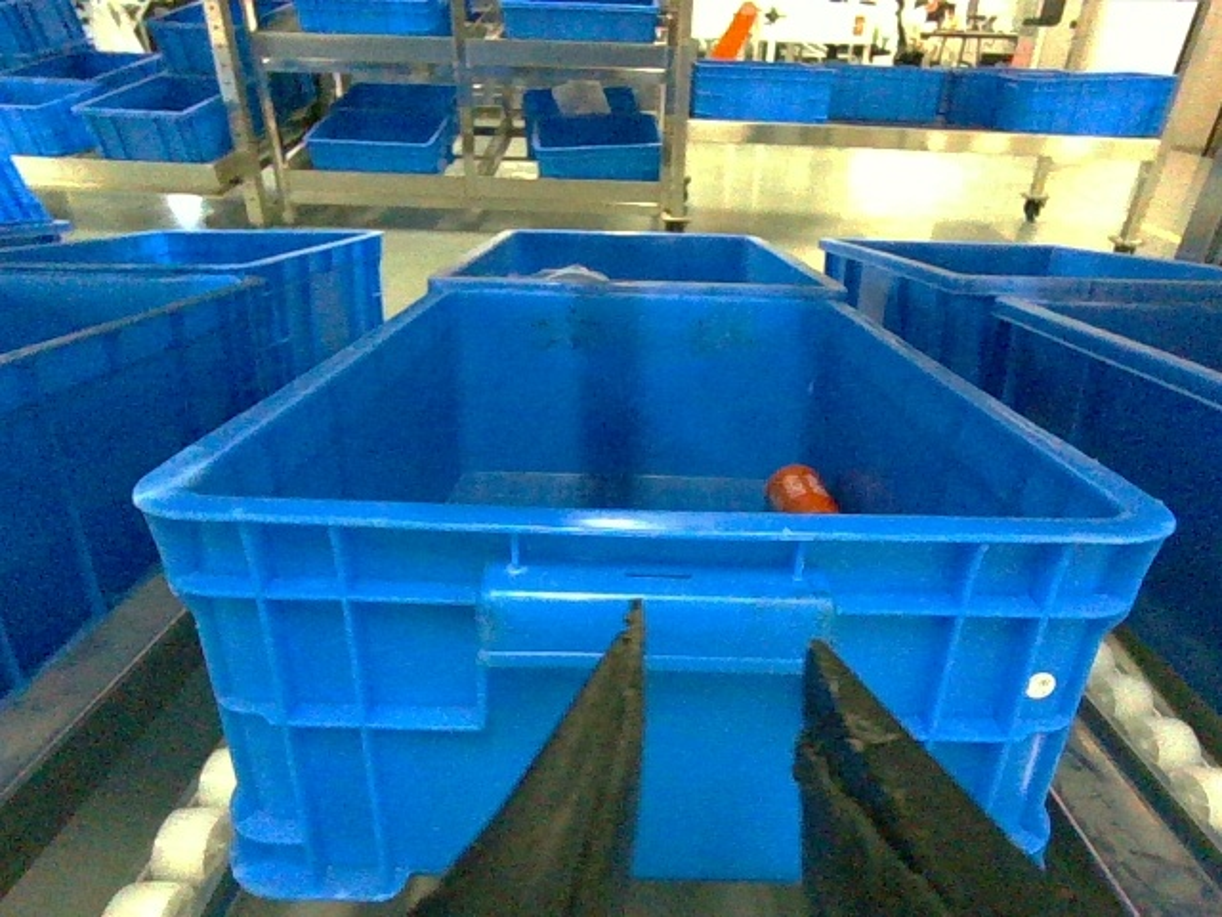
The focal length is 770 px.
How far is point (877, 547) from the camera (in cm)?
22.7
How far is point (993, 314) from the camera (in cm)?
63.8
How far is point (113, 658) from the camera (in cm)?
38.7
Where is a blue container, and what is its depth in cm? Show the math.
Position in the image: (409, 553)
Opposite edges: (186, 602), (1148, 562)
Span in the image = sqrt((1148 - 186)**2 + (602 - 562)**2) = 963 px
Physical span ~ 29.6 cm
Distance = focal length * physical span / span in the image = 770 * 29.6 / 963 = 23.7 cm
